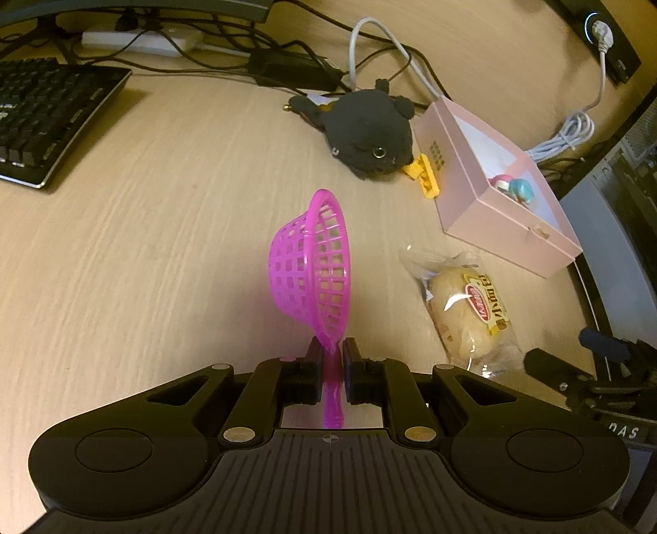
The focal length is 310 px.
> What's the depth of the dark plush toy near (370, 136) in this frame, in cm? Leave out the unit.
22.8
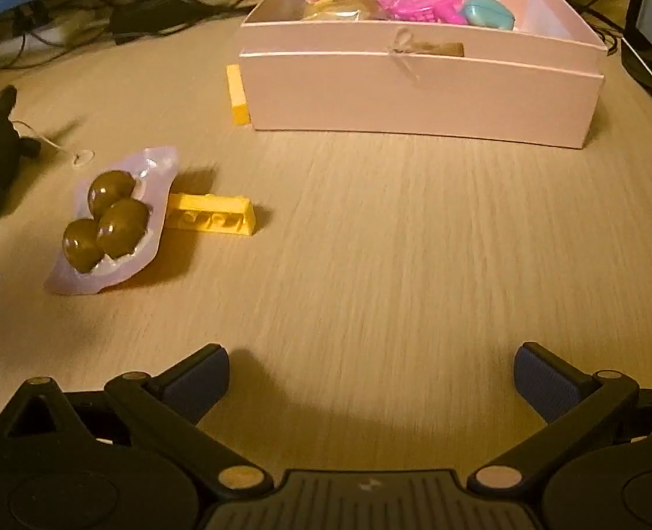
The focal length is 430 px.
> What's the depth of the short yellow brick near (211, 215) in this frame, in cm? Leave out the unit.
20.3
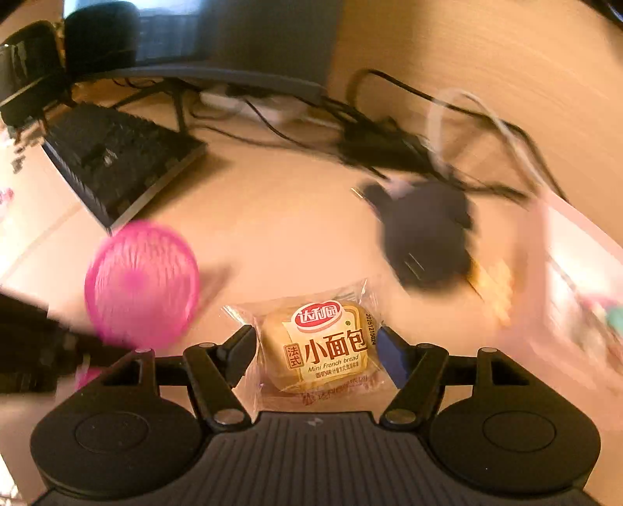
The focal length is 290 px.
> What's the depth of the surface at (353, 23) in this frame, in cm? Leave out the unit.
28.1
